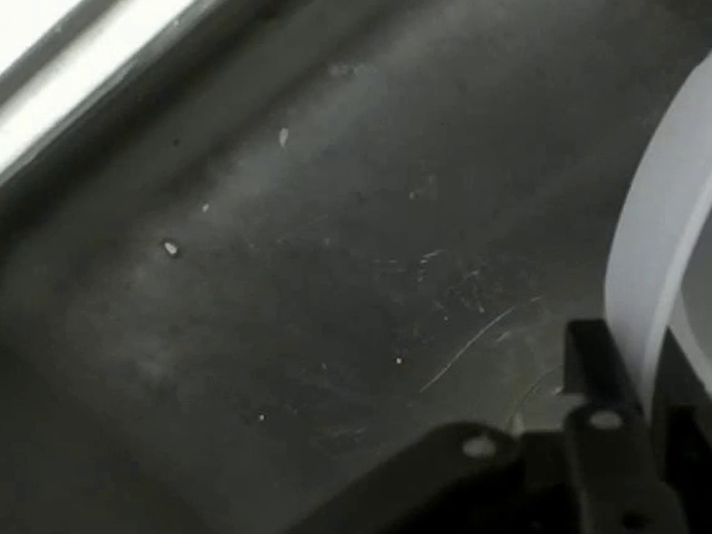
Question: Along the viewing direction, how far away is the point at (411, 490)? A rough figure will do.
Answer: 0.11 metres.

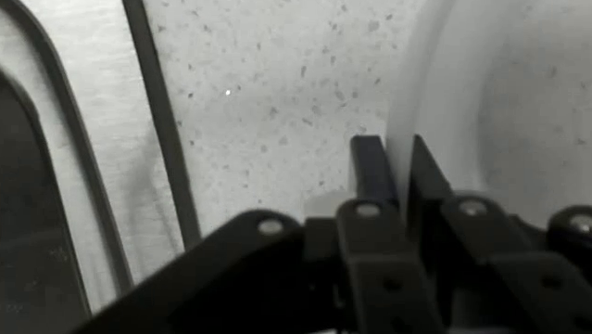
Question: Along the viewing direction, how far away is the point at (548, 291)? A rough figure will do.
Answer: 0.10 metres.

